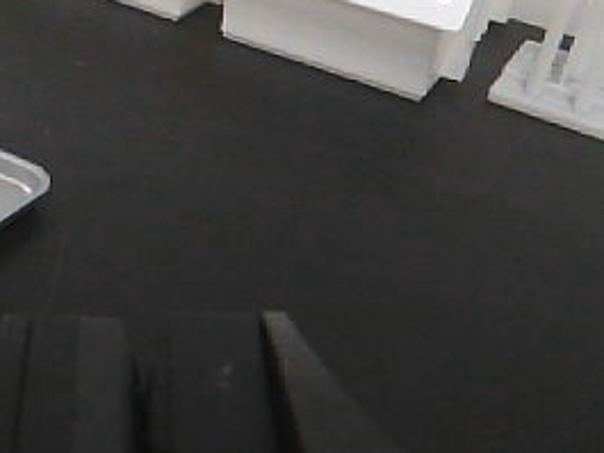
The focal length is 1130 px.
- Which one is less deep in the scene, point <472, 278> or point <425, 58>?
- point <472, 278>
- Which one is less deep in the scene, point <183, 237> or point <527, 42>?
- point <183, 237>
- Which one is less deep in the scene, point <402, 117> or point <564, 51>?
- point <402, 117>
